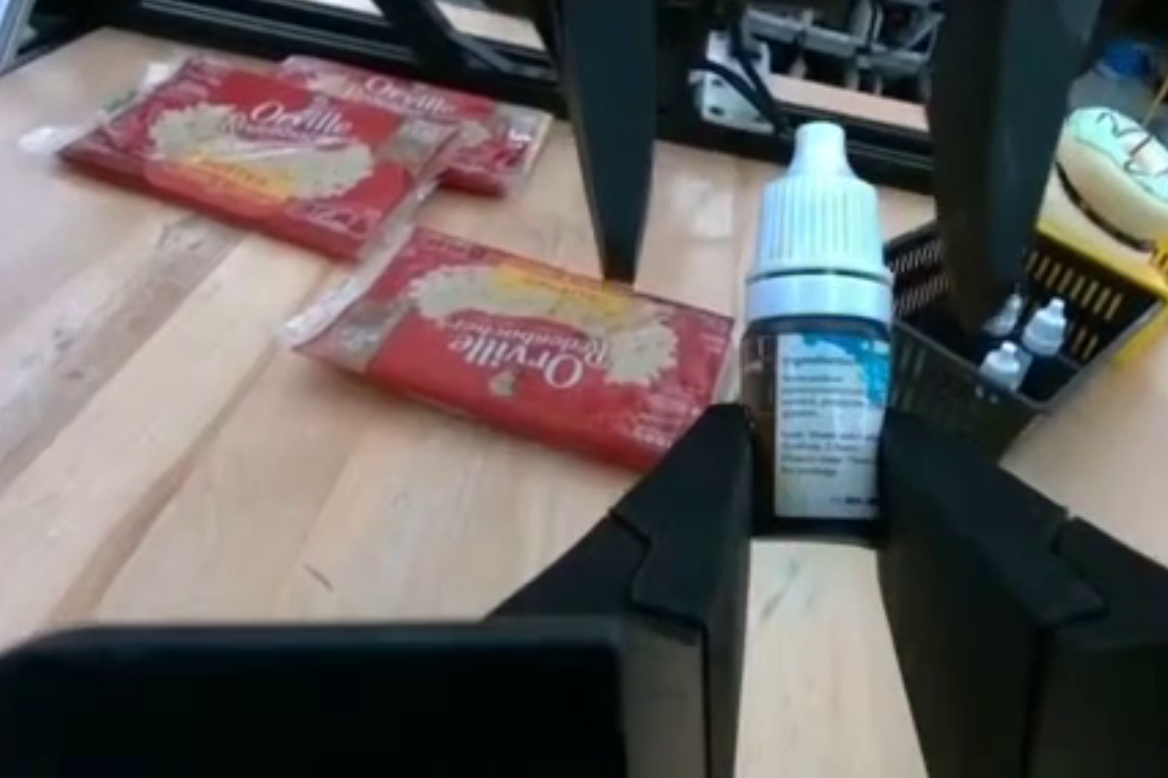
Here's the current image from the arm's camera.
Is a leftward sweep from the image centre the one that risks meeting the printed label near (x=834, y=367)? no
If depth keying removed only the more distant of the printed label near (x=834, y=367) and the red food packet near (x=540, y=350), would the red food packet near (x=540, y=350) stay in the picture? no
Moving the center of a region of interest from the red food packet near (x=540, y=350) over to the printed label near (x=834, y=367), is the horizontal move to the left or right? right
